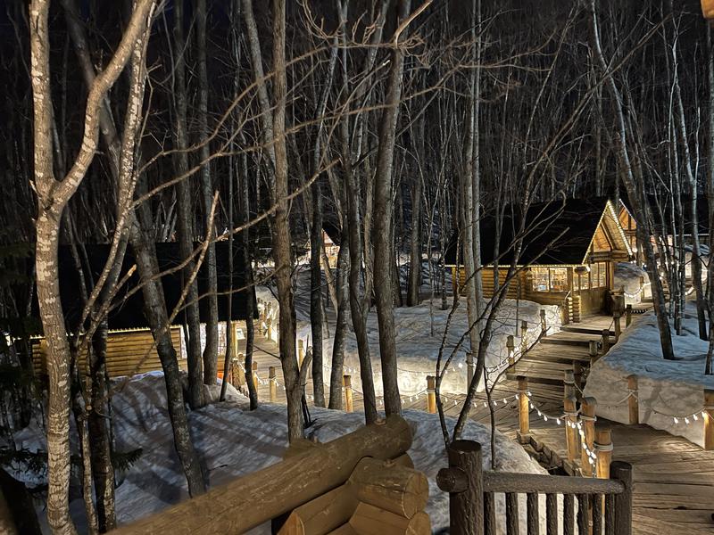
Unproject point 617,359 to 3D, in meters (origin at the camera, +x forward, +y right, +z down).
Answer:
(11.02, 5.87, 2.08)

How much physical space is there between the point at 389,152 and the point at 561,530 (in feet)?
17.3

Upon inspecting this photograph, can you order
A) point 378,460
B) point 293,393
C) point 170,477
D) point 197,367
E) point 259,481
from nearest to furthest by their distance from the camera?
point 259,481 < point 378,460 < point 293,393 < point 170,477 < point 197,367

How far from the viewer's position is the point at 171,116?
8.93 m

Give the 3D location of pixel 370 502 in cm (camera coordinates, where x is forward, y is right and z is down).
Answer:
(250, 7, 120)

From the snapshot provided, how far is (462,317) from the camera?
18172 mm

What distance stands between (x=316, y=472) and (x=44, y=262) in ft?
5.77

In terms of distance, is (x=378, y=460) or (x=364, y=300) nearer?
(x=378, y=460)

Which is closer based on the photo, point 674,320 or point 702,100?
point 674,320

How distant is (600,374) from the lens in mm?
10992

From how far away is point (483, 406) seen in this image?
11.4 m

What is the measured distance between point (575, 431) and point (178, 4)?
31.4 feet

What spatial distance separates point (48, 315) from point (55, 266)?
0.88 feet

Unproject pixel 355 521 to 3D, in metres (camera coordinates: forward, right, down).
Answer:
(2.50, -0.01, 1.30)

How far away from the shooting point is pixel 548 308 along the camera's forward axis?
17.6m

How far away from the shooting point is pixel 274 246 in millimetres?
6227

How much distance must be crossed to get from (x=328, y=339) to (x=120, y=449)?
9.02 m

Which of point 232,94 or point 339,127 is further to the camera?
point 232,94

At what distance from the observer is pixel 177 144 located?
335 inches

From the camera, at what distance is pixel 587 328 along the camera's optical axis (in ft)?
55.6

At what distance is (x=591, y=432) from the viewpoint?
290 inches

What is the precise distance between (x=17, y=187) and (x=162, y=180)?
229 inches

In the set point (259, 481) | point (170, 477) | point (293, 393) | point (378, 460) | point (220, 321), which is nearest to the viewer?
point (259, 481)
